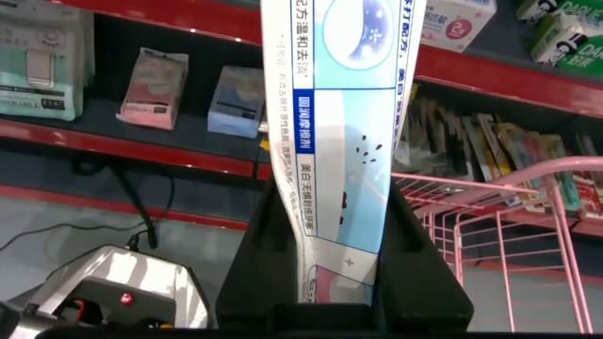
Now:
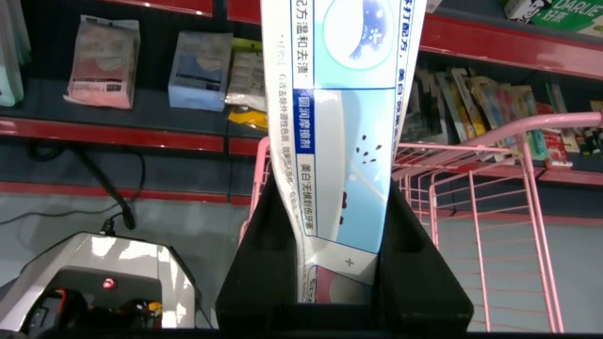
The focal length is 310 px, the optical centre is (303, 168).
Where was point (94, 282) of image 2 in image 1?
[113, 296]
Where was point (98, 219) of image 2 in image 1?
[124, 236]
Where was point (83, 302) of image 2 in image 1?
[99, 316]
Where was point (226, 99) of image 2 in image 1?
[260, 127]
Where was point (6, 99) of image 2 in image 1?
[67, 114]
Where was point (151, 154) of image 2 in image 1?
[181, 177]
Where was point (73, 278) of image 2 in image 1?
[94, 290]
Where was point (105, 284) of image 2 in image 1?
[123, 299]
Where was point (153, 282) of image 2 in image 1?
[168, 302]
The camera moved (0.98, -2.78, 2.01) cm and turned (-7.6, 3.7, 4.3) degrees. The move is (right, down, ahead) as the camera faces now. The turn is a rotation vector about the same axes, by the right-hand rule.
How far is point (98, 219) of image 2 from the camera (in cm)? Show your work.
Same point in image 1: (124, 236)
Lens distortion: small
Corrected for the turn = (124, 236) rotated by (7.6, -3.7, -4.3) degrees = (105, 210)
Disparity in y = 210 - 219 = -9 px, too small to triangulate
Estimated depth: about 102.2 cm
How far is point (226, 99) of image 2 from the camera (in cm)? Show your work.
Same point in image 1: (260, 127)
Lens distortion: small
Corrected for the turn = (260, 127) rotated by (7.6, -3.7, -4.3) degrees = (233, 88)
Disparity in y = 88 - 99 = -11 px
Pixels from centre = 88 - 168 = -80 px
Depth = (focal length * move down - pixels from centre * move ahead) / disparity = (310 * (-2.78) - (-80) * 2.01) / (-11) = (-861.8 - (-160.8)) / (-11) = -701 / (-11) = 63.7 cm
